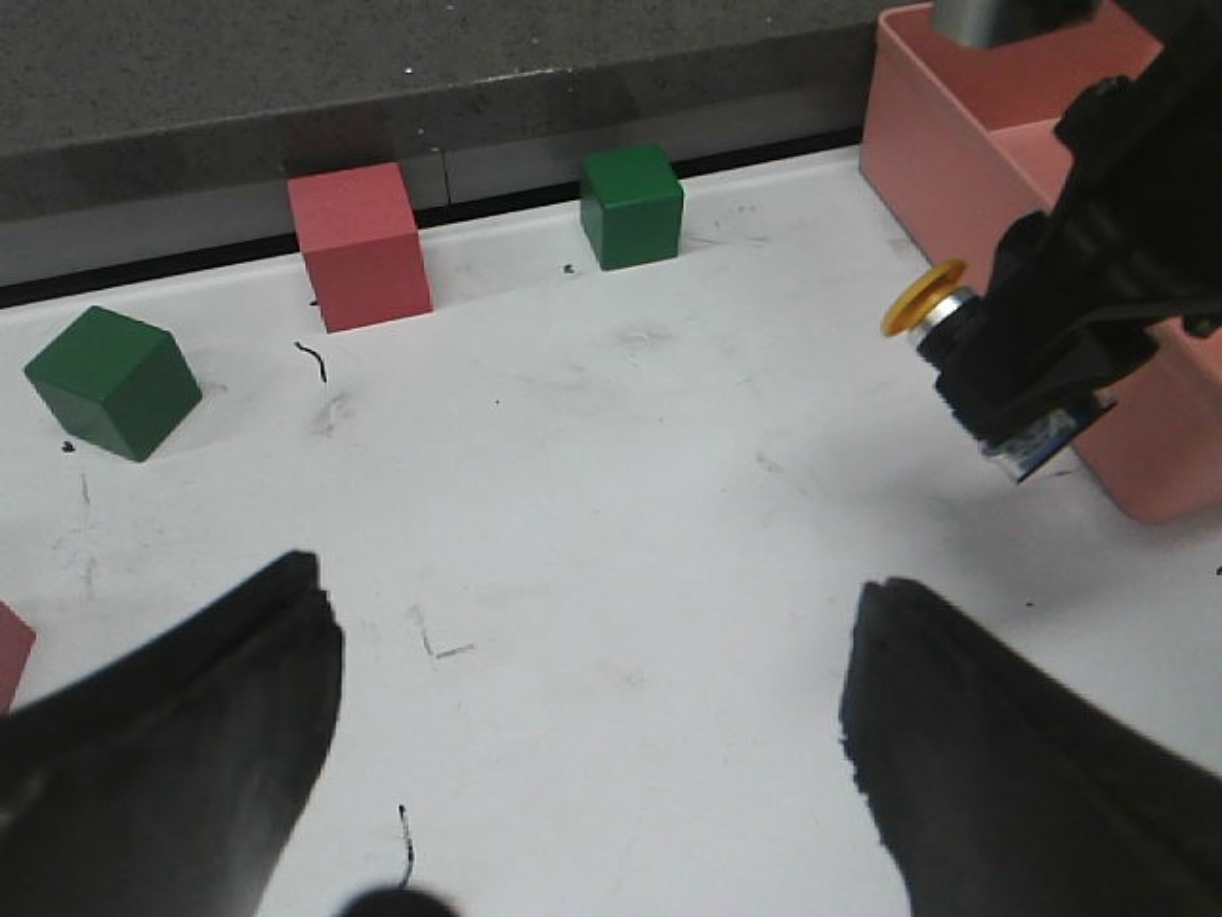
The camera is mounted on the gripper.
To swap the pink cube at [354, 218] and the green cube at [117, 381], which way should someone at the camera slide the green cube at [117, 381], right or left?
right
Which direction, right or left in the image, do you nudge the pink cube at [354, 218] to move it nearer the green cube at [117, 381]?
left
